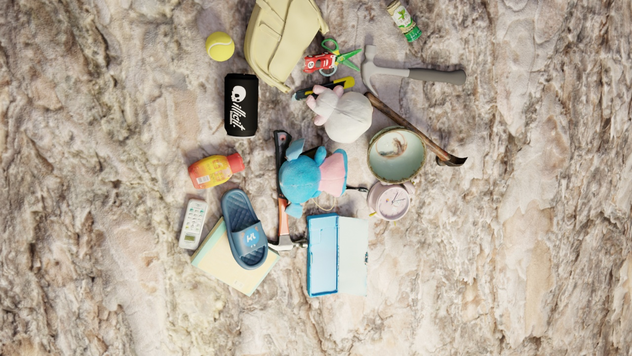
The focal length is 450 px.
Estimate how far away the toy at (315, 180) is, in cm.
115.7
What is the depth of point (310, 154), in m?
1.208
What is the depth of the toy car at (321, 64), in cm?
110.6
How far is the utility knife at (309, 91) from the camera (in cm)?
116.0
